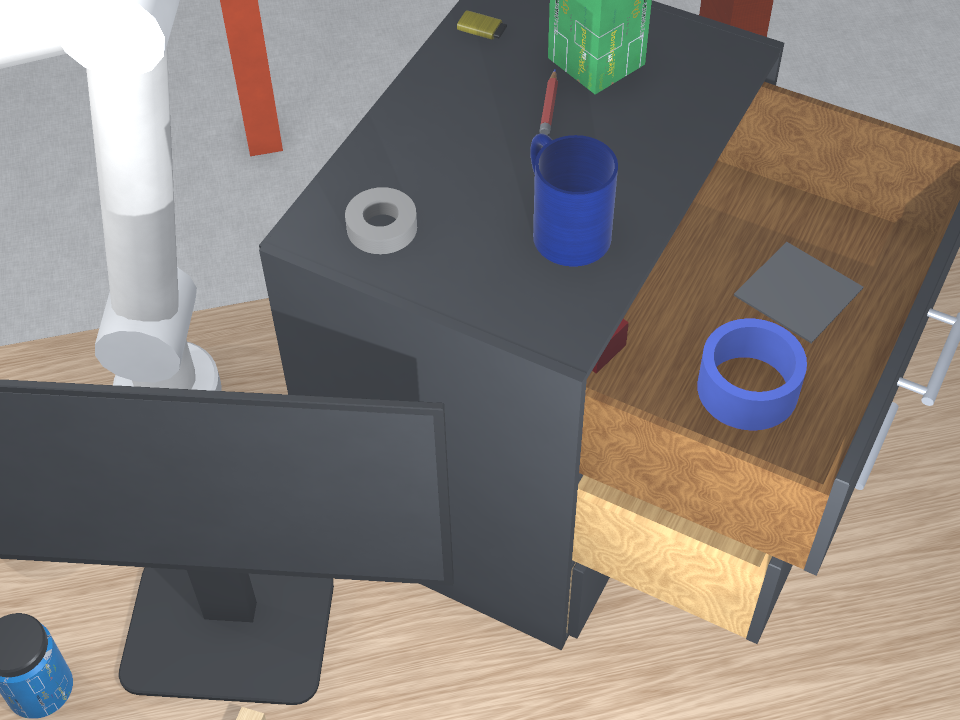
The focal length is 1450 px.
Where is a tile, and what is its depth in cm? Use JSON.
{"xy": [798, 292], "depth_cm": 145.5}
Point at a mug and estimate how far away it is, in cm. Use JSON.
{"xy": [568, 214], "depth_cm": 121.8}
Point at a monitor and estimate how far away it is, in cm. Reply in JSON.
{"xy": [225, 518], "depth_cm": 140.9}
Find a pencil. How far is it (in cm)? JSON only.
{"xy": [549, 104], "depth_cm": 138.1}
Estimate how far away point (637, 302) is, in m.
1.453
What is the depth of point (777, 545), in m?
1.264
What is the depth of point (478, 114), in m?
1.387
